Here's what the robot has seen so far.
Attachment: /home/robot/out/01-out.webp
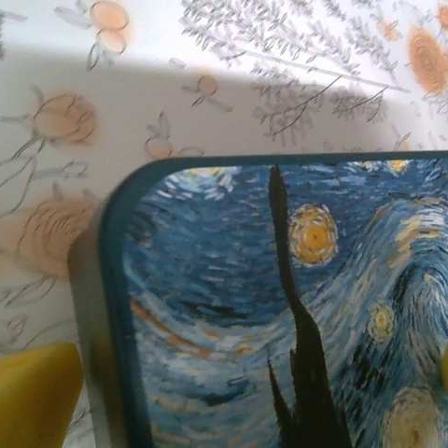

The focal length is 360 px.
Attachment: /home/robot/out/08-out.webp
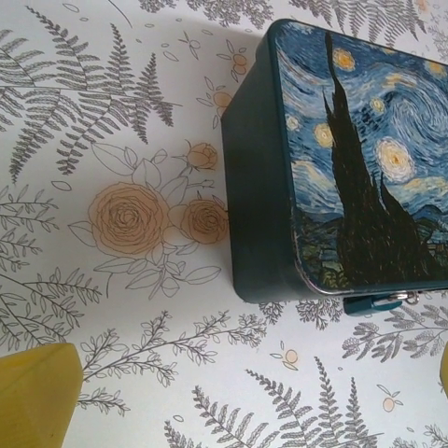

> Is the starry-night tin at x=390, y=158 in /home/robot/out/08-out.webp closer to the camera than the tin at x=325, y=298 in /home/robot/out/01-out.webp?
no
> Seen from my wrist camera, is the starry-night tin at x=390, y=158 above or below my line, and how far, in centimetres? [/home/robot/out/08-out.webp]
2.5 up
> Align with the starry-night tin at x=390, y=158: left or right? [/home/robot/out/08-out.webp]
right
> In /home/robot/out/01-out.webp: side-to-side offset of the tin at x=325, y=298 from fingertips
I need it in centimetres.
1.3 right
